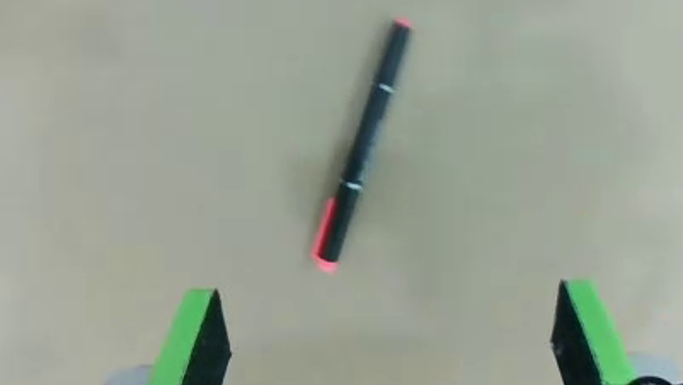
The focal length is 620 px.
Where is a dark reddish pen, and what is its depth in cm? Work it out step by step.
Position in the image: (338, 212)
Edge pixels: (320, 266), (404, 19)
Apparent size = √((404 − 320)² + (266 − 19)²) = 261 px
Actual size ≈ 13.3 cm
Distance = focal length × actual size / apparent size = 620 × 13.3 / 261 = 31.6 cm
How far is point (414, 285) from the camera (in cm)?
33.2
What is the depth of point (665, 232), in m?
0.344
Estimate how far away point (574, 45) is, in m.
0.321
